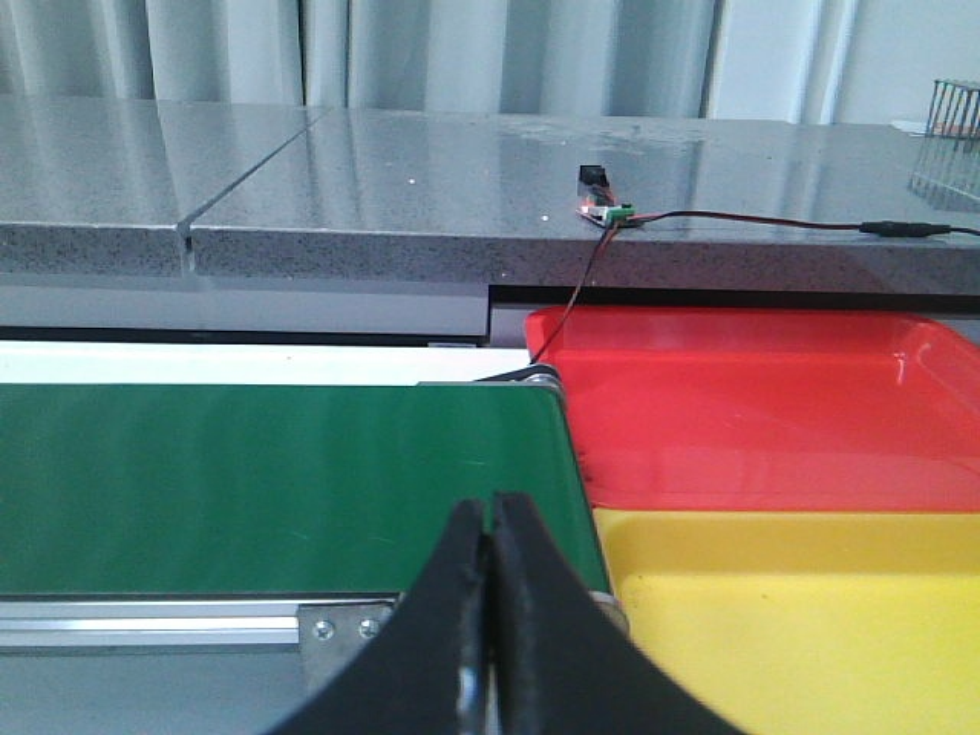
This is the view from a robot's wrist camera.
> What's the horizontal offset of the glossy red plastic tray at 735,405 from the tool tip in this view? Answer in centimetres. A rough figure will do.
Right 17 cm.
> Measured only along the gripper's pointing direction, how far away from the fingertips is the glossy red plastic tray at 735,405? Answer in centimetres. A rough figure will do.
Roughly 39 cm.
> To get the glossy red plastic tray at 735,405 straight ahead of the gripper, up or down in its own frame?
Down.
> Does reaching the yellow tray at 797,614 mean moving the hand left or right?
Right.
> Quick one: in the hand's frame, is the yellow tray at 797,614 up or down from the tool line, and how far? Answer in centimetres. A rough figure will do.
Down 17 cm.
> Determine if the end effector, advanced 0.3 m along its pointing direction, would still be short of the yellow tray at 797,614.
No.
